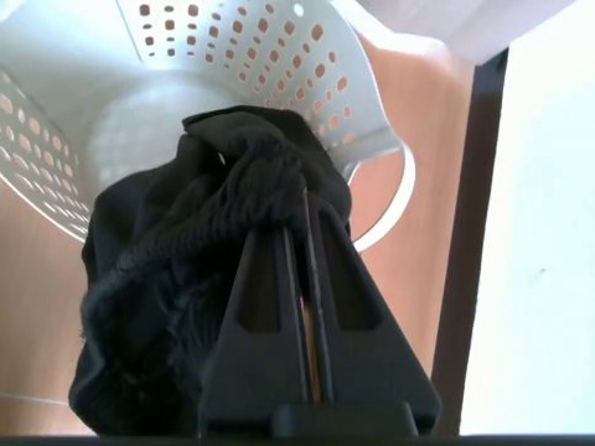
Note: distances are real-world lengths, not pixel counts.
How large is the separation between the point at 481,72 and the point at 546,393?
1.976 feet

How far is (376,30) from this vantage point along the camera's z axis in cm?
78.3

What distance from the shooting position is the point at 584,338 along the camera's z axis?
0.524 m

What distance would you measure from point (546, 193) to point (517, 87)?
22.4cm

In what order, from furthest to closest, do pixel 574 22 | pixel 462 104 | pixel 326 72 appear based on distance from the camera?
pixel 462 104 > pixel 574 22 > pixel 326 72

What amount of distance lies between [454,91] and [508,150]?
7.58 inches

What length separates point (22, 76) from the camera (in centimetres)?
42.1

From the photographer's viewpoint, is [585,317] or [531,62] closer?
[585,317]

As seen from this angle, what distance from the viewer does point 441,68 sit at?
33.05 inches

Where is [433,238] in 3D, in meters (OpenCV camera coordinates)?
(0.255, 0.029, 0.786)

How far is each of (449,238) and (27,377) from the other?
75.8 centimetres

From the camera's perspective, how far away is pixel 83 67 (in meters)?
0.519

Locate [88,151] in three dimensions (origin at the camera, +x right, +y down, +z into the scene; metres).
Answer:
(-0.334, -0.114, 0.613)

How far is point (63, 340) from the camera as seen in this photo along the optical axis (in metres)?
0.584

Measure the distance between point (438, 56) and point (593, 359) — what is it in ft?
1.942

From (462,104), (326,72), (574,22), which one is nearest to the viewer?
(326,72)

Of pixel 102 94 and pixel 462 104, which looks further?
pixel 462 104

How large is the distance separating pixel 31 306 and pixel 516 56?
3.028 ft

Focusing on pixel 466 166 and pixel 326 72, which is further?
pixel 466 166

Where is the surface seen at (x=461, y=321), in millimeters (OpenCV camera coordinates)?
(283, 171, 722)

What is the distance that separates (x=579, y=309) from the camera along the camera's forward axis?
1.774 feet

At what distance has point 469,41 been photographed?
2.530 ft

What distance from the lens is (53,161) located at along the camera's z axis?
48.2 cm
